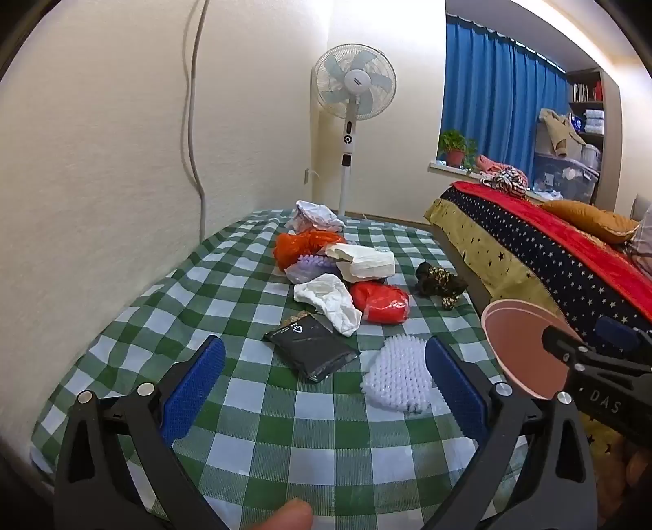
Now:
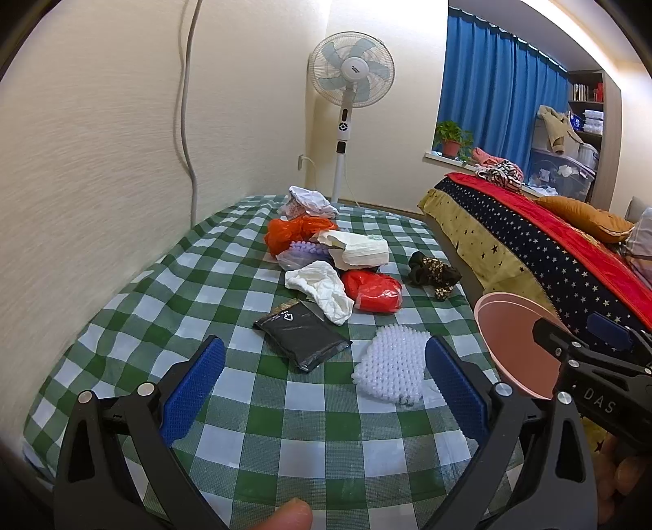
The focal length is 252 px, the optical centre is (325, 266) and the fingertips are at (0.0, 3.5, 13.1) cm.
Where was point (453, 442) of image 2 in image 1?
[461, 449]
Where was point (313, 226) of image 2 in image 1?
[320, 240]
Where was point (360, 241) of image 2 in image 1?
[367, 253]
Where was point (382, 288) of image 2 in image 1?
[389, 299]
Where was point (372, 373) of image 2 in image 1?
[380, 382]
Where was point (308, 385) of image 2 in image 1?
[318, 395]
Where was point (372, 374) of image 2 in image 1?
[380, 383]
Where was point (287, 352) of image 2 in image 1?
[296, 363]
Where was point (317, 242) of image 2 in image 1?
[324, 255]
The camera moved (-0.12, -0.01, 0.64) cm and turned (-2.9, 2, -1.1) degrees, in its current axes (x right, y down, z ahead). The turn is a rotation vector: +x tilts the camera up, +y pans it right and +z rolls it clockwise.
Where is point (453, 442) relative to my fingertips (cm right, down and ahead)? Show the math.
In image 1: (461, 449)
Lens distortion: too large to triangulate
Estimated depth ≈ 15.1 cm
Right of the camera ≈ 10.6 cm
Down from the camera ≈ 14.8 cm
From the fingertips = (right, down, depth) - fingertips = (10.6, 14.8, 15.1) - (0.0, 3.5, 13.1) = (10.6, 11.3, 2.0) cm
Between the fingers? no
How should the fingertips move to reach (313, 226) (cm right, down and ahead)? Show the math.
In image 1: (320, 240)
Lens distortion: small
Corrected for the turn = (320, 240) rotated by (2.9, -2, 1.1) degrees = (312, 227)
Shift in x = 312 - 313 = -1 px, too small to triangulate
Estimated depth ≈ 34.5 cm
Right of the camera ≈ -1.8 cm
Down from the camera ≈ -5.5 cm
From the fingertips = (right, down, depth) - fingertips = (-1.8, -5.5, 34.5) - (0.0, 3.5, 13.1) = (-1.8, -9.0, 21.4) cm
Between the fingers? no
